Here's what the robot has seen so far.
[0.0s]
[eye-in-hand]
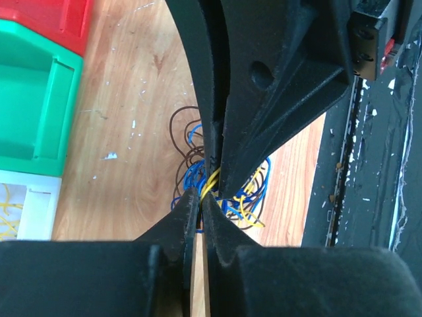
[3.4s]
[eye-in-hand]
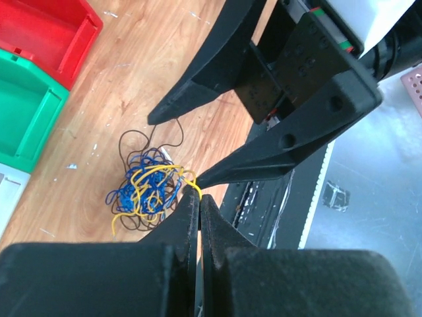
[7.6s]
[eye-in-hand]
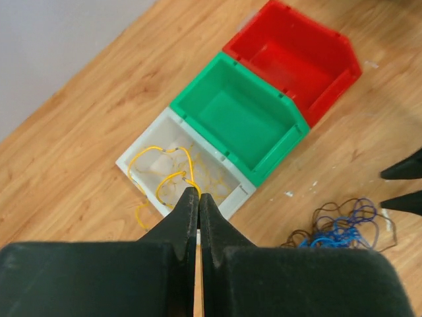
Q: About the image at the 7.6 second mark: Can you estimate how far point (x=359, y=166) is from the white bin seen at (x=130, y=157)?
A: About 35.1 cm
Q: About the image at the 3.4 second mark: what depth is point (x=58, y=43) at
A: About 41.5 cm
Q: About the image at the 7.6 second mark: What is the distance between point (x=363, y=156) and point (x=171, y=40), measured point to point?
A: About 41.0 cm
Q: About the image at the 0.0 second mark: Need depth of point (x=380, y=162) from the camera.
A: About 34.2 cm
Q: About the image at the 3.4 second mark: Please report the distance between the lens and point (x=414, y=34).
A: About 18.4 cm
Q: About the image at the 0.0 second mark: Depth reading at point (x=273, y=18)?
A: About 6.5 cm
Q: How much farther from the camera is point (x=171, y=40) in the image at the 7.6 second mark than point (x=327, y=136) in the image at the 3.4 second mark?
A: 40.4 cm
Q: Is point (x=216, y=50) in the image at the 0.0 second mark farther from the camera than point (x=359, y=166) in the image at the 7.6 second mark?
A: No
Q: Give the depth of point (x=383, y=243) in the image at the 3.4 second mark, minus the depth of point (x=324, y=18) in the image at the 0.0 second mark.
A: 46.9 cm
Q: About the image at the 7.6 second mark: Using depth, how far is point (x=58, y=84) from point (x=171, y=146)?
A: About 29.9 cm
